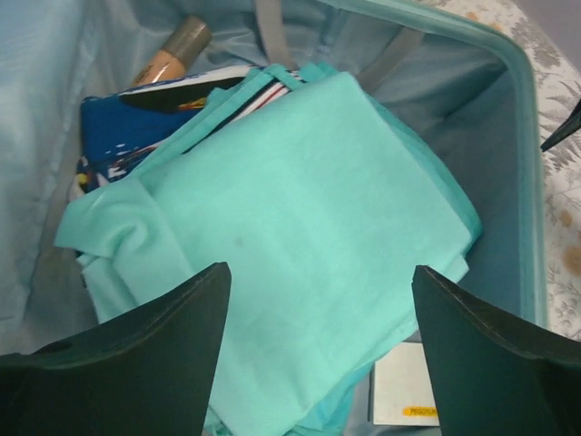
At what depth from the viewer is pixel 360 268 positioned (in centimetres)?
26.9

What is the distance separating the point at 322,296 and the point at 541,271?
203mm

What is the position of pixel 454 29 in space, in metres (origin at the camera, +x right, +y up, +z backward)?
(0.158, 0.182, -0.363)

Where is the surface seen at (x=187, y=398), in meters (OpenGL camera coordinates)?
(-0.027, -0.048, -0.105)

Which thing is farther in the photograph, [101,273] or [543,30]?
[543,30]

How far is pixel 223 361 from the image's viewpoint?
238 millimetres

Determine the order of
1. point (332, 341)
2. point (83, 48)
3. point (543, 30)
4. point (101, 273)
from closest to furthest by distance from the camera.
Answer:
point (101, 273) < point (332, 341) < point (83, 48) < point (543, 30)

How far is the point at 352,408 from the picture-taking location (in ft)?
1.177

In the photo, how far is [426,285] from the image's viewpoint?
0.412ft

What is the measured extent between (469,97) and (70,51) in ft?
1.257

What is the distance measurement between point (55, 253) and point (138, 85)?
16.6cm

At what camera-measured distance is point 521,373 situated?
0.207ft

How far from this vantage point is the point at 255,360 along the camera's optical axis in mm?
250

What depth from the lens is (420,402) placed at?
1.192ft

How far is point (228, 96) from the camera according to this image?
1.075 ft

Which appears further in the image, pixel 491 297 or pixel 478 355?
pixel 491 297

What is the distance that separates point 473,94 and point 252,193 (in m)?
0.303

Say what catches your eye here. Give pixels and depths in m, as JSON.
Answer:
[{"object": "tan bottle", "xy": [173, 50], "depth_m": 0.388}, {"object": "clothes", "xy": [323, 200], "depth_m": 0.272}]
